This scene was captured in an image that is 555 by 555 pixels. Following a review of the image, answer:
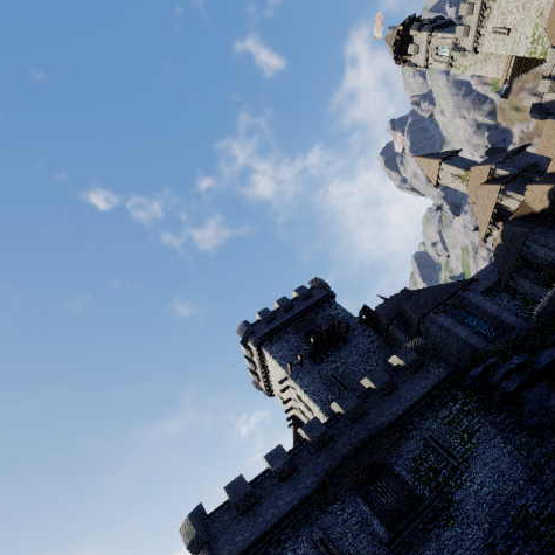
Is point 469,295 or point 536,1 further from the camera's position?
point 536,1

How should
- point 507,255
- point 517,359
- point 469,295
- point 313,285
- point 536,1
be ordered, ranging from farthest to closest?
1. point 536,1
2. point 313,285
3. point 507,255
4. point 469,295
5. point 517,359

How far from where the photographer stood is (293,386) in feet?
115

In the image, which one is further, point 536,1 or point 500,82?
point 500,82

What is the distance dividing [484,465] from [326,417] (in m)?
12.5

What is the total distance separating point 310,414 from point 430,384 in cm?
1294

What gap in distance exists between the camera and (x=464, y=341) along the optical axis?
28.9m

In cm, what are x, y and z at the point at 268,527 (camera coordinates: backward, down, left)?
(-2092, 1435, 49)

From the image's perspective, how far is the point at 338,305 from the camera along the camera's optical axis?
40887 mm

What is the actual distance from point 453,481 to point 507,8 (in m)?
56.7

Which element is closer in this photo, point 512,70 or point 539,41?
point 539,41

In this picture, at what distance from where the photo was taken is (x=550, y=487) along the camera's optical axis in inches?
821

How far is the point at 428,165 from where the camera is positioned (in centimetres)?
5288

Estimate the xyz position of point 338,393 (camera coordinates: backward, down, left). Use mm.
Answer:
(-33136, 10427, -5489)

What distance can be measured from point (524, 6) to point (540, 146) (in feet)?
62.5

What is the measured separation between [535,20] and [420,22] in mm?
18926

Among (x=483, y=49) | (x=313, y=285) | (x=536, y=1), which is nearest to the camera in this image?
(x=313, y=285)

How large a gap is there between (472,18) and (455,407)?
5349 cm

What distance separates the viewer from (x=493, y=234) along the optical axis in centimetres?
4218

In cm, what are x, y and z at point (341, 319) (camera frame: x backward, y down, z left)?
(-3937, 455, -685)

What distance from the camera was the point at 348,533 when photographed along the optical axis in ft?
67.7

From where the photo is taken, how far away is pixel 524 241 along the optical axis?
32.9 meters

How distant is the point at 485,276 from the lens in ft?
164
